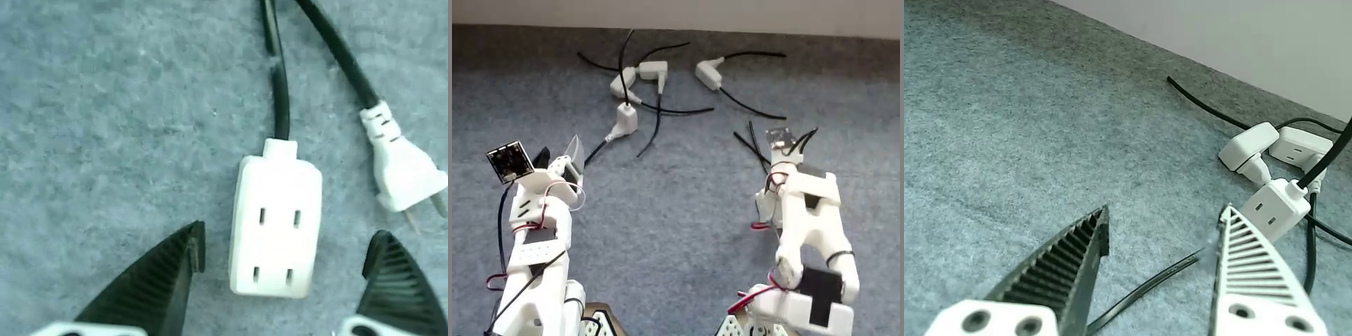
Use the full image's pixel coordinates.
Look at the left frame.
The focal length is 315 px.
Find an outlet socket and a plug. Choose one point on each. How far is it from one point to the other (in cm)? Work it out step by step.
Outlet socket: pixel (276, 224), depth ≈ 11.5 cm
Plug: pixel (404, 172), depth ≈ 12.2 cm
Gap across the image ≈ 5.4 cm
Depth gap = 12.2 − 11.5 = 0.7 cm
Total distance = √(gap across the image² + depth gap²) = √(5.4² + 0.7²) = 5.4 cm
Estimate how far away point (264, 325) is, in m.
0.15
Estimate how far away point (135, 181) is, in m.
0.13
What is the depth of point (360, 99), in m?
0.12
